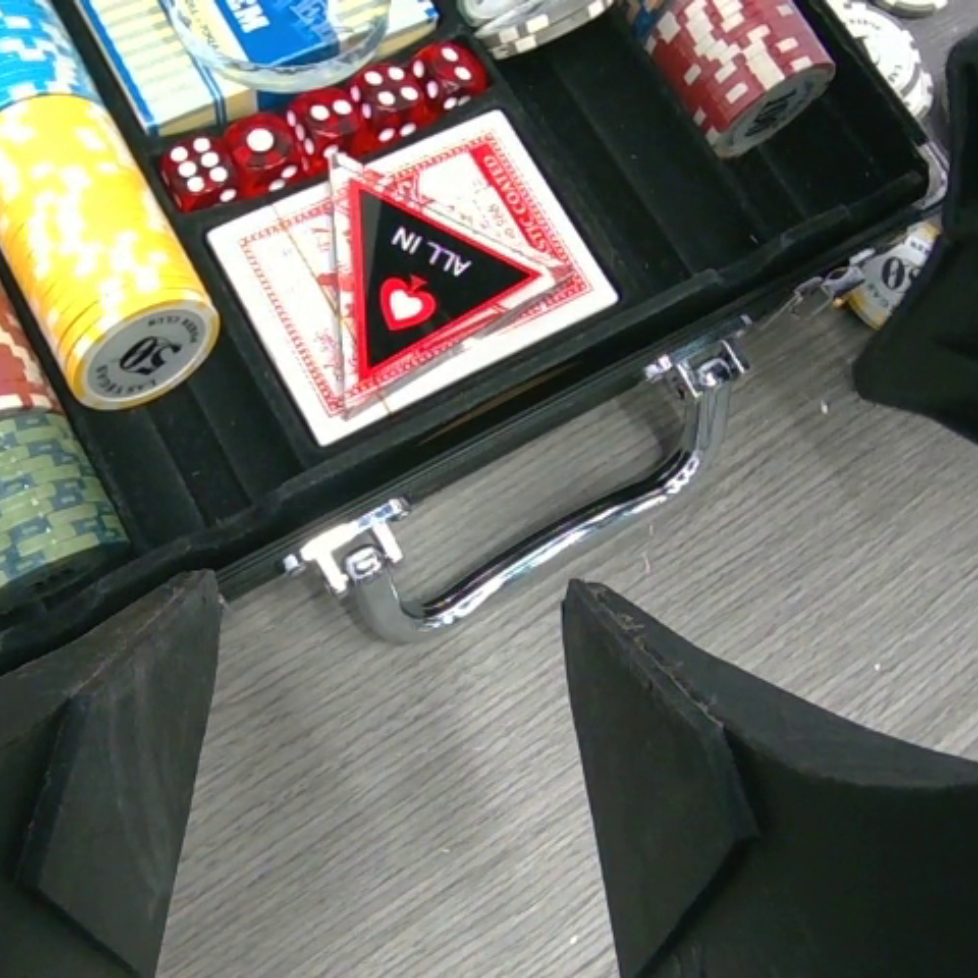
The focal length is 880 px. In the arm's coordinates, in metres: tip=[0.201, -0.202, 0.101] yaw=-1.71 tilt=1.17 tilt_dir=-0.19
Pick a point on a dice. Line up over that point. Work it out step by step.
Dice: at (261, 143)
Spot straight below the gripper: (349, 656)
Gap right in the image ≈ -0.028 m
Gap up in the image ≈ 0.131 m
Image right, in the arm's axes = (cos(yaw), sin(yaw)) = (cos(-1.71), sin(-1.71)) = (-0.139, -0.990)
Image up, in the arm's axes = (-sin(yaw), cos(yaw)) = (0.990, -0.139)
Move = gap right × image right + gap up × image up = -0.028 × (-0.139, -0.990) + 0.131 × (0.990, -0.139) = (0.134, 0.010) m
Target = tip + move = (0.201, -0.202) + (0.134, 0.010) = (0.335, -0.192) m
Distance to move = √(0.134² + 0.010²) = 0.134 m
Lined up before the move (within 0.02 m)? 0.134 ≥ 0.02, so no
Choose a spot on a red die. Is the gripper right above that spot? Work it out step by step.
Red die: at (196, 172)
Spot straight below the gripper: (349, 656)
Gap right in the image ≈ -0.044 m
Gap up in the image ≈ 0.121 m
Image right, in the arm's axes = (cos(yaw), sin(yaw)) = (cos(-1.71), sin(-1.71)) = (-0.139, -0.990)
Image up, in the arm's axes = (-sin(yaw), cos(yaw)) = (0.990, -0.139)
Move = gap right × image right + gap up × image up = -0.044 × (-0.139, -0.990) + 0.121 × (0.990, -0.139) = (0.126, 0.027) m
Target = tip + move = (0.201, -0.202) + (0.126, 0.027) = (0.327, -0.175) m
Distance to move = √(0.126² + 0.027²) = 0.129 m
Lined up (within 0.02 m)? 0.129 ≥ 0.02, so no
